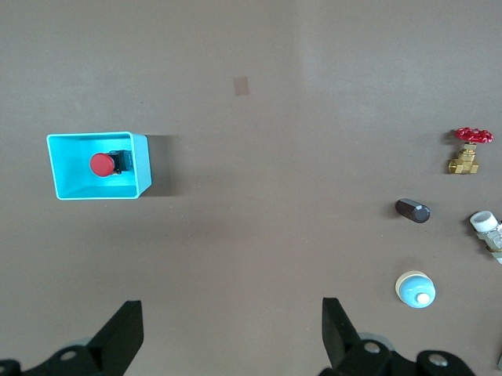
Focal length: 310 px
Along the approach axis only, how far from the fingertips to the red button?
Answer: ~320 mm.
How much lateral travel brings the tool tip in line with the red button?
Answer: 228 mm left.
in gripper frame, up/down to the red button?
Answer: 80 mm up.
